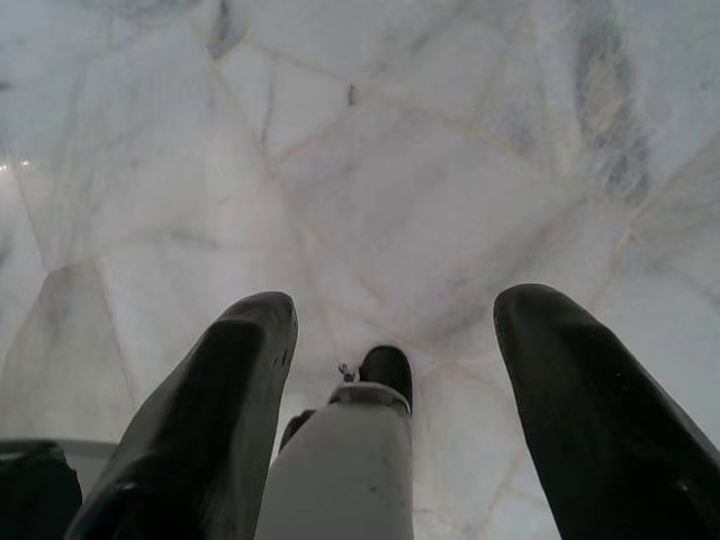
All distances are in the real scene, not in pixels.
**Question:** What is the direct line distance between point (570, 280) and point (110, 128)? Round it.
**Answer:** Around 74 cm.

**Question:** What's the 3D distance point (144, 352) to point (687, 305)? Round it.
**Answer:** Around 77 cm.

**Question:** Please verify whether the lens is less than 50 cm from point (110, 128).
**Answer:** No.

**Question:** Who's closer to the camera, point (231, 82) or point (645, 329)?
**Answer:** Point (645, 329).

